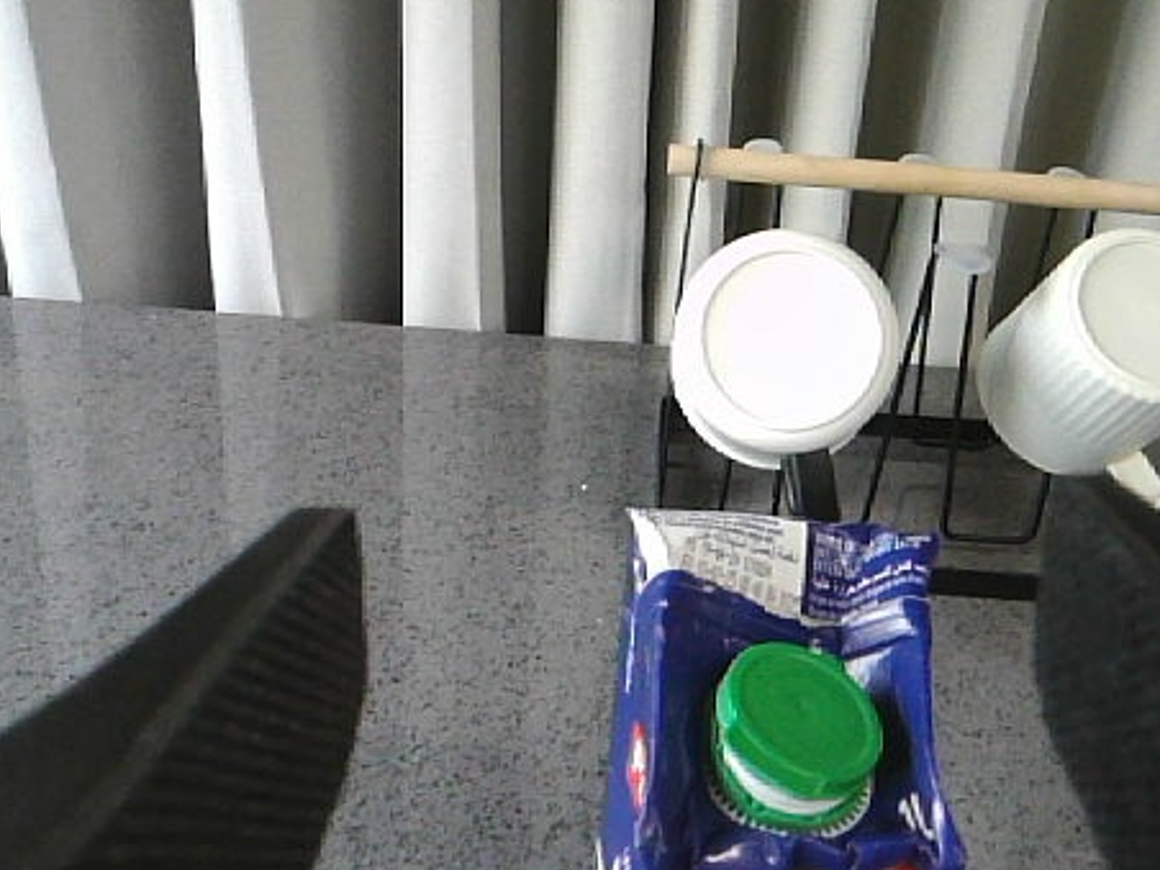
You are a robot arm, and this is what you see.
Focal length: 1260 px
farther item, the mug rack seen at (938, 432) vs the green cap seen at (796, 730): The mug rack
the green cap seen at (796, 730) physical width: 30mm
the mug rack seen at (938, 432) to the green cap seen at (796, 730) straight line: 453mm
